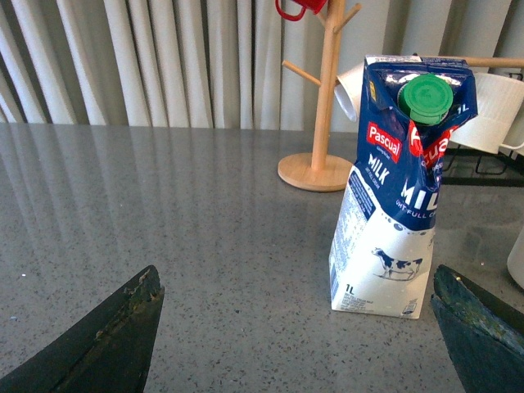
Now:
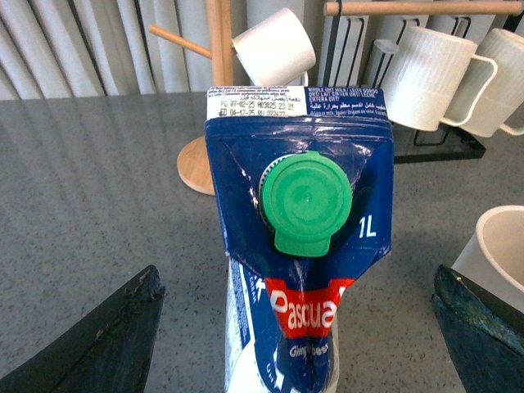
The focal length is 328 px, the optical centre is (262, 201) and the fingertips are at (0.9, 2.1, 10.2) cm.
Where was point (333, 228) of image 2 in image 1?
[443, 110]
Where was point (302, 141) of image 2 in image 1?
[422, 73]
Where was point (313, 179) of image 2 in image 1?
[431, 86]
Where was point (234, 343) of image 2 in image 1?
[357, 226]
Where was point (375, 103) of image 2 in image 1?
[462, 63]
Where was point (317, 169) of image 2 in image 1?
[433, 81]
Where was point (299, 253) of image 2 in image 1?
[424, 121]
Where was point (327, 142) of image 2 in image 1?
[436, 74]
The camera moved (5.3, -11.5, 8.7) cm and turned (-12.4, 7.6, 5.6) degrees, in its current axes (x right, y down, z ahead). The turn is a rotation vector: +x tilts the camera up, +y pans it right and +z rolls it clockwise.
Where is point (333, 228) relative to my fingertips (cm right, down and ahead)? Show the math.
Same point in image 1: (443, 110)
Lens distortion: small
Corrected for the turn = (443, 110) rotated by (12.4, -7.6, -5.6) degrees = (390, 20)
Parallax in y = 20 − 228 = -208 px
Pixels from centre = 20 − 201 = -181 px
Depth = (focal length × move down − pixels from centre × move ahead) / parallax = (328 × (-11.5) − (-181) × 8.7) / (-208) = (-3772 − (-1574.7)) / (-208) = -2197.3 / (-208) = 10.6 cm
Right of the camera = (x − centre x) × depth / focal length = (333 − 262) × 10.6 / 328 = 2.3 cm
Down from the camera = (y − centre y) × depth / focal length = (228 − 201) × 10.6 / 328 = 0.9 cm
Offset = (right, down, depth) − fingertips = (2.3, 0.9, 10.6) − (0.9, 2.1, 10.2) = (1.4, -1.2, 0.4) cm
Between the fingers? maybe
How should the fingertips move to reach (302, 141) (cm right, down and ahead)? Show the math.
Same point in image 1: (422, 73)
Lens distortion: small
Corrected for the turn = (422, 73) rotated by (12.4, -7.6, -5.6) degrees = (369, -22)
Parallax in y = -22 − 141 = -163 px
Pixels from centre = -22 − 201 = -223 px
Depth = (focal length × move down − pixels from centre × move ahead) / parallax = (328 × (-11.5) − (-223) × 8.7) / (-163) = (-3772 − (-1940.1)) / (-163) = -1831.9 / (-163) = 11.2 cm
Right of the camera = (x − centre x) × depth / focal length = (302 − 262) × 11.2 / 328 = 1.4 cm
Down from the camera = (y − centre y) × depth / focal length = (141 − 201) × 11.2 / 328 = -2.0 cm
Offset = (right, down, depth) − fingertips = (1.4, -2.0, 11.2) − (0.9, 2.1, 10.2) = (0.5, -4.1, 1.0) cm
Between the fingers? no
